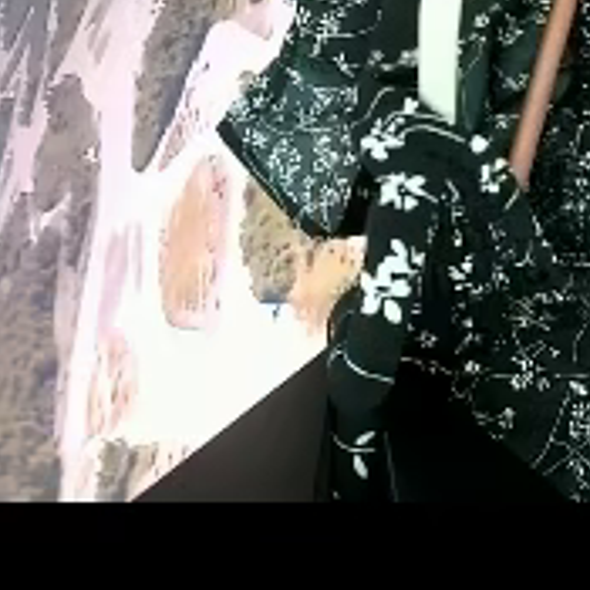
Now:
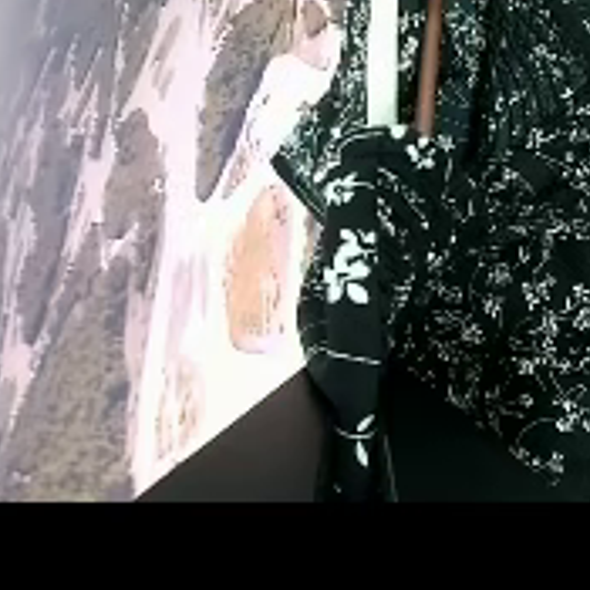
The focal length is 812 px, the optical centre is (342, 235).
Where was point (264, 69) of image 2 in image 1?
[206, 34]
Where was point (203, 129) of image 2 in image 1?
[141, 96]
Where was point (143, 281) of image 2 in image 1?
[74, 254]
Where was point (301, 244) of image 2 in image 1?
[240, 217]
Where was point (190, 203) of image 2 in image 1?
[125, 174]
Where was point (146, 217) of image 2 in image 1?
[79, 187]
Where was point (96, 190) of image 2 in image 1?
[25, 158]
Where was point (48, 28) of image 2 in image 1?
out of view
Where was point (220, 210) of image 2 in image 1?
[157, 181]
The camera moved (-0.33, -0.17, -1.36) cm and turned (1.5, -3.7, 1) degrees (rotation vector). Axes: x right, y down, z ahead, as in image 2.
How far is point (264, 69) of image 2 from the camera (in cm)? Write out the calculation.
Same point in image 1: (206, 34)
Lens distortion: small
Corrected for the turn = (206, 34) rotated by (-1.5, 3.7, -1) degrees = (257, 60)
Parallax in y = 60 - 69 = -9 px, too small to triangulate
Estimated depth: about 46.4 cm
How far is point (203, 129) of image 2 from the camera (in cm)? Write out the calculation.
Same point in image 1: (141, 96)
Lens distortion: small
Corrected for the turn = (141, 96) rotated by (-1.5, 3.7, -1) degrees = (194, 123)
Parallax in x = 194 - 203 = -9 px, too small to triangulate
Estimated depth: about 47.3 cm
